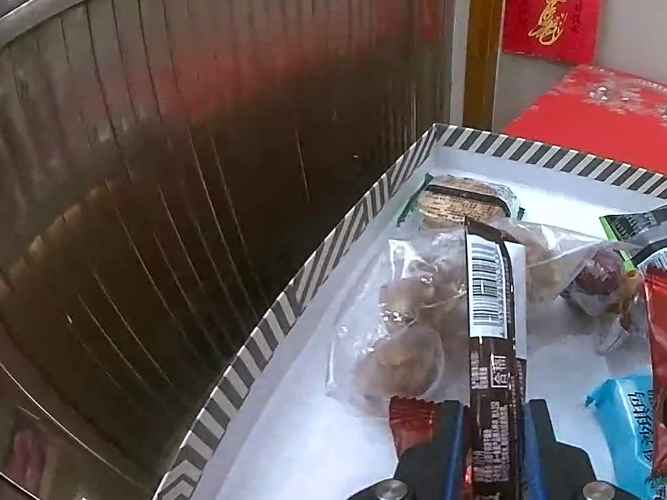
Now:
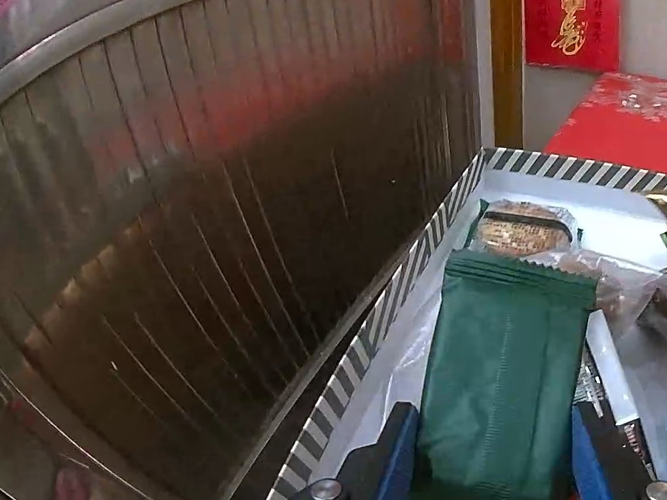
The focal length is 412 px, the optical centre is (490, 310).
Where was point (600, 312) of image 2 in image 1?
moved
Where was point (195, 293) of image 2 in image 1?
[152, 253]
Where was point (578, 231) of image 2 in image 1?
[519, 209]
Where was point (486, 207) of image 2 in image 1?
[429, 181]
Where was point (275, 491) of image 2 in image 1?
[194, 432]
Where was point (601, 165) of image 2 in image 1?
[553, 149]
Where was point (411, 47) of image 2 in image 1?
[386, 25]
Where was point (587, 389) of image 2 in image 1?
moved
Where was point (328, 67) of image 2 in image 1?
[299, 40]
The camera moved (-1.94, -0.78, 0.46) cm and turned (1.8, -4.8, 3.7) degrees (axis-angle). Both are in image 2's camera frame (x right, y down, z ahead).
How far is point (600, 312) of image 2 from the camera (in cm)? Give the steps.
Match in image 1: it moved, so can't triangulate
Estimated depth ≈ 14.2 cm
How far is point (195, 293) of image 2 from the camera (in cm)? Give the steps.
Match in image 1: (152, 253)
Lens distortion: too large to triangulate
Estimated depth ≈ 27.4 cm
